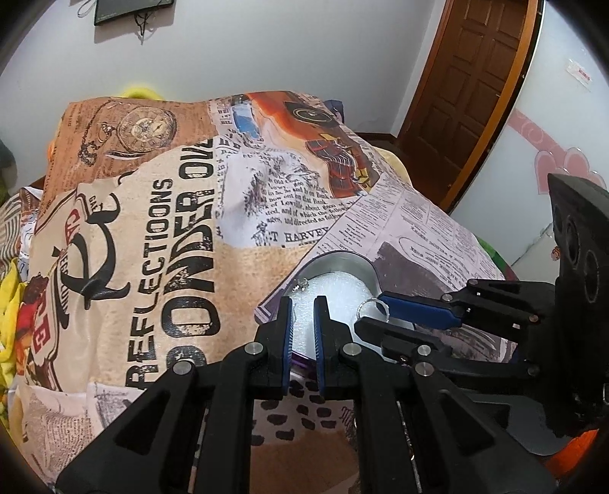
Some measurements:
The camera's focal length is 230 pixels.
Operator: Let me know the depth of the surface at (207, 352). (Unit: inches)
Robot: 4.8 in
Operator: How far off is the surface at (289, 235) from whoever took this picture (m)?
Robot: 0.228 m
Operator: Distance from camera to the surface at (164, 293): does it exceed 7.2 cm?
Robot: yes
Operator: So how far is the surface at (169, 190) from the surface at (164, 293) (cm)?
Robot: 12.6 cm
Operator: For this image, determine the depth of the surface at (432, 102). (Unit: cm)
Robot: 147.0 cm
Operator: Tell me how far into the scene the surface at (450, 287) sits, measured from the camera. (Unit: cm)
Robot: 21.2 cm
